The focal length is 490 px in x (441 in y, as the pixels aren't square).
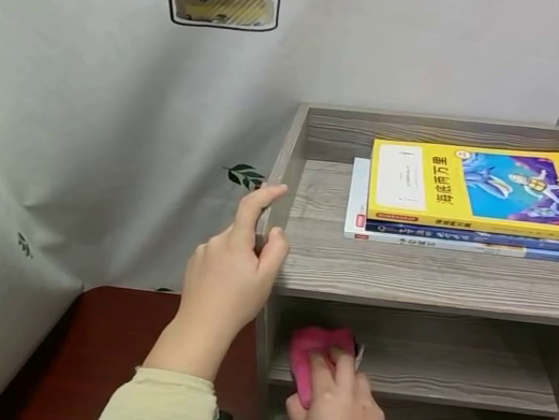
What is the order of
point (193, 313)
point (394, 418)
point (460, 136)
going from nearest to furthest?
point (193, 313), point (460, 136), point (394, 418)

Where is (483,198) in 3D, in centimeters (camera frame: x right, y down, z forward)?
(20.8, -1.3, 48.7)

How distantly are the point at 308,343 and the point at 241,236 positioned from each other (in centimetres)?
18.9

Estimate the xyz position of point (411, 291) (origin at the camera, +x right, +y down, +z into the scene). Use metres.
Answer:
(0.114, 0.078, 0.415)

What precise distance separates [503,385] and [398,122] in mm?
340

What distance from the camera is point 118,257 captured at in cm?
80.6

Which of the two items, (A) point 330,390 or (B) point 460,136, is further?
(B) point 460,136

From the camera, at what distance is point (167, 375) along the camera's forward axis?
343 millimetres

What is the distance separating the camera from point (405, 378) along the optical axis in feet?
1.670

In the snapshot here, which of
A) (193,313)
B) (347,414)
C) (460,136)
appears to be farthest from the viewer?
(460,136)

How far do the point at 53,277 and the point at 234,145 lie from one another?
31.6cm

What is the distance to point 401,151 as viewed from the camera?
0.561 metres

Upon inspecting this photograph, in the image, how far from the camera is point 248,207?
1.266 feet

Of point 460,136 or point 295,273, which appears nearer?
point 295,273

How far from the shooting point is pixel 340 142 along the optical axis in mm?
596

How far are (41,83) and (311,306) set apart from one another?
40.4cm

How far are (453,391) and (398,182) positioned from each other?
0.249 meters

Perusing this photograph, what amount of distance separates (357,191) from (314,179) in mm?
70

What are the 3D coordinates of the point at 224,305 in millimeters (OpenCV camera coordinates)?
(-39, 76, 359)

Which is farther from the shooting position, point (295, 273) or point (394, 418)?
point (394, 418)

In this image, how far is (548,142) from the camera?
1.783 ft

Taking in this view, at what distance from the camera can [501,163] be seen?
544 millimetres

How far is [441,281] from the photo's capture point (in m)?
0.428
